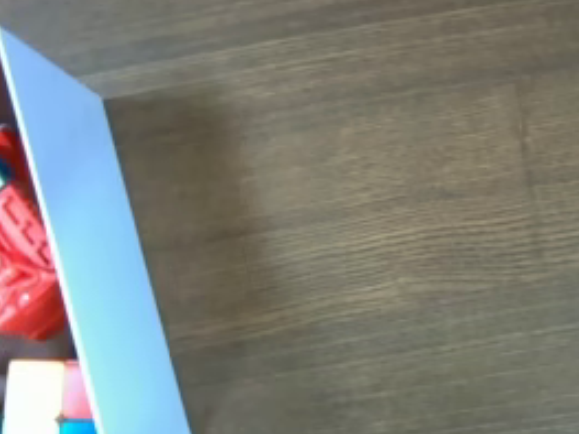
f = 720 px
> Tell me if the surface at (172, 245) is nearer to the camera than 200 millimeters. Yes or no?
No
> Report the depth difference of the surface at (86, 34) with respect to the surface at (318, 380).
Approximately 56 millimeters
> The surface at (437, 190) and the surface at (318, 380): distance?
Approximately 113 millimeters
